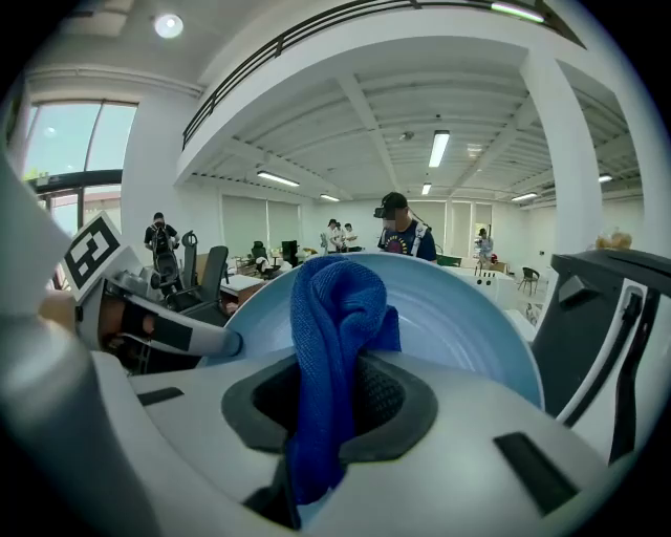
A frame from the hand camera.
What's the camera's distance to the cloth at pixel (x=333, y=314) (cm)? About 9.1 centimetres.
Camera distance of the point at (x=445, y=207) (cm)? 431.5 centimetres or so.
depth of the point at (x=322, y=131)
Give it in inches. Roughly 78.1 inches from the viewpoint.
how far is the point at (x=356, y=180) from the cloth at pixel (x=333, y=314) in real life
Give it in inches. Roughly 190.9 inches in a straight line.
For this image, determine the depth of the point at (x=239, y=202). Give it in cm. Close to 401.6 centimetres.
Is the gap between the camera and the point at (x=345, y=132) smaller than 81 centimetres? No.
